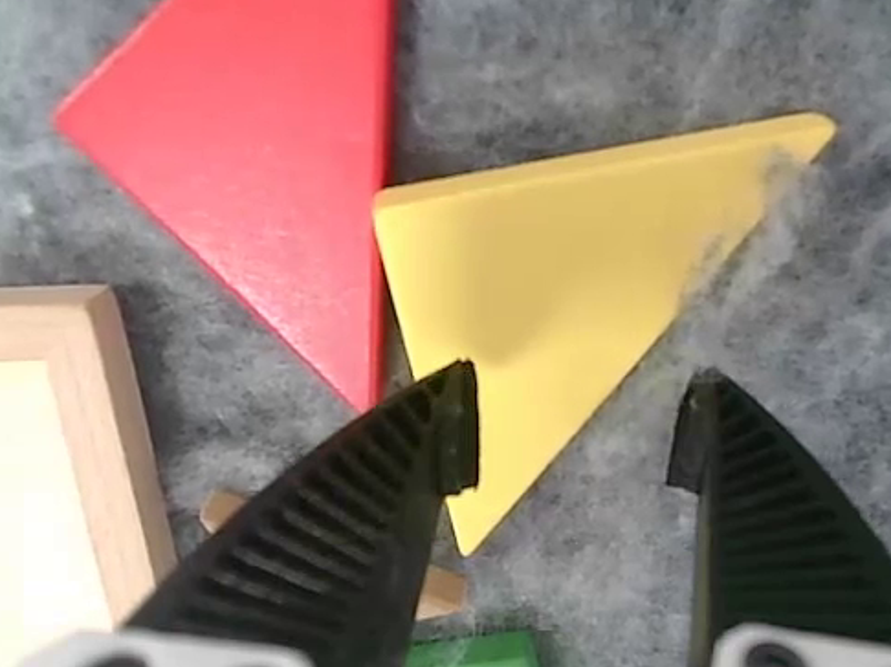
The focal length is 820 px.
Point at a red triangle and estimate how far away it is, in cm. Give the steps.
Position in the image: (239, 110)
Opposite edges: (67, 101), (388, 114)
Apparent size = sqrt((388 - 67)^2 + (114 - 101)^2) = 321 px
True size ≈ 5.0 cm
Depth = focal length * true size / apparent size = 820 * 5.0 / 321 = 12.8 cm
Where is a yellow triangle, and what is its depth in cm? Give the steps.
Position in the image: (545, 272)
Opposite edges: (460, 176), (653, 342)
Apparent size = sqrt((653 - 460)^2 + (342 - 176)^2) = 255 px
True size ≈ 4.2 cm
Depth = focal length * true size / apparent size = 820 * 4.2 / 255 = 13.5 cm
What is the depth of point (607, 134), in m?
0.132
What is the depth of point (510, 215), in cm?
12.9
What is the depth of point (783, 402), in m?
0.145
